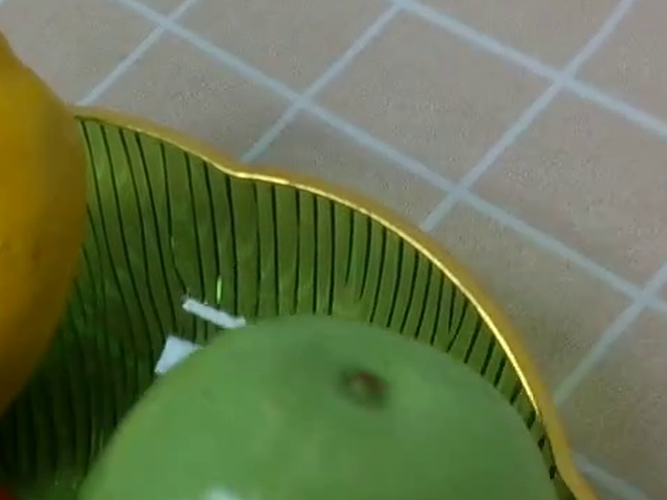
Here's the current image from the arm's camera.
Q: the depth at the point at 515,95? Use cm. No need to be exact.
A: 34 centimetres from the camera.
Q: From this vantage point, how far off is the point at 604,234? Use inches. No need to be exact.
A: About 12 inches.
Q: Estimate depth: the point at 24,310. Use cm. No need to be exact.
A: It's about 27 centimetres away.
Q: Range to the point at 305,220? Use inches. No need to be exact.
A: That's 11 inches.
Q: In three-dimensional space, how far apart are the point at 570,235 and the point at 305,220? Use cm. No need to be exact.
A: They're about 7 centimetres apart.
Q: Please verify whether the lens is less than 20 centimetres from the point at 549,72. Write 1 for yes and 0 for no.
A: 0
